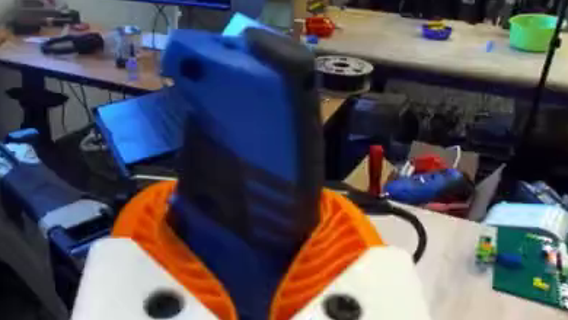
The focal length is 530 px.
What's the distance to the spot at [79, 230] from the camera position?
Roughly 415 mm.

The spot at [430, 300] — depth?
Roughly 689 mm.

Work out whether the spot at [506, 262] or the spot at [104, 153] is the more distant one.
The spot at [104, 153].

How much farther into the scene does the spot at [564, 181] lie than the spot at [92, 58]?
Roughly 372 mm.

How far away does the spot at [58, 294] sit from the point where this was shot?
Roughly 427 mm.

The spot at [104, 153] to the spot at [92, 58], how far?
Roughly 1092 mm.

